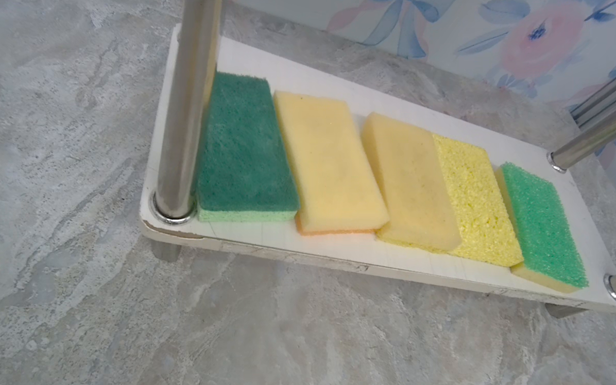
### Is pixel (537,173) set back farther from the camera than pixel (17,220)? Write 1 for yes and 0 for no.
1

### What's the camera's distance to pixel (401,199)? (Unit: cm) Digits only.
29.1

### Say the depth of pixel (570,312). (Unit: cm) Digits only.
43.4

